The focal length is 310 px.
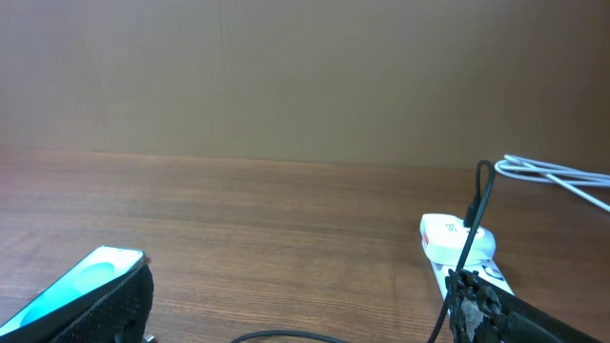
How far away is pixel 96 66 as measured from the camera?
0.609m

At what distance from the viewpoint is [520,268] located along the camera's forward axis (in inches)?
14.41

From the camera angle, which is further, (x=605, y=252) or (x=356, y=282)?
(x=605, y=252)

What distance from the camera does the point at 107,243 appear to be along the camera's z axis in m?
0.401

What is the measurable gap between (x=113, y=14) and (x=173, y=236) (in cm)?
44.0

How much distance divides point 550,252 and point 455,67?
330 mm

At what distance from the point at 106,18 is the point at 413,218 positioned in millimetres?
645

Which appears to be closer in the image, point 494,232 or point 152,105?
point 494,232

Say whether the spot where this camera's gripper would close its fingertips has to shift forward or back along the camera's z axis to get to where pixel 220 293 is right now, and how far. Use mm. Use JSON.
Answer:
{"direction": "forward", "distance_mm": 232}

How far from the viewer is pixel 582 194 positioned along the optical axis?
20.06 inches

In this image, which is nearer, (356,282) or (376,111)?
(356,282)

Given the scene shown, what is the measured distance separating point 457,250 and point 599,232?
277mm

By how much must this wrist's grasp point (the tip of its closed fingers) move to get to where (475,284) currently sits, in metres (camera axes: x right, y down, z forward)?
(0.047, -0.004, -0.012)

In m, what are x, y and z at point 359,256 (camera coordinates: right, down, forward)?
(0.072, 0.107, 0.383)

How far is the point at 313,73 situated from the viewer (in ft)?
1.881

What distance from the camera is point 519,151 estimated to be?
0.596 metres

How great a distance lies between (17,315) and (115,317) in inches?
12.98

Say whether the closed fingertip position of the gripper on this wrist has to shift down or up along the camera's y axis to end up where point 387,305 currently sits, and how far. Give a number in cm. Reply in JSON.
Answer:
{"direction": "down", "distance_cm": 10.3}

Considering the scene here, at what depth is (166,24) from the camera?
56.2 cm

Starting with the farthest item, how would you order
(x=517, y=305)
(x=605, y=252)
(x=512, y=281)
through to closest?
(x=605, y=252) > (x=512, y=281) > (x=517, y=305)

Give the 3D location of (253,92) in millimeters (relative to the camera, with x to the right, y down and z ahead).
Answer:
(-95, -151, 600)

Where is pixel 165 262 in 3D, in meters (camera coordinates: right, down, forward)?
(-0.164, 0.110, 0.369)

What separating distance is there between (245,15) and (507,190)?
554 millimetres

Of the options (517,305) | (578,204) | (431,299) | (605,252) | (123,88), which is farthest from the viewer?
(123,88)

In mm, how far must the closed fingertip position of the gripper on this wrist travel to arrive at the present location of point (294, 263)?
287

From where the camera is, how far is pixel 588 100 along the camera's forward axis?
0.545 metres

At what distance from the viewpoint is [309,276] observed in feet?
1.153
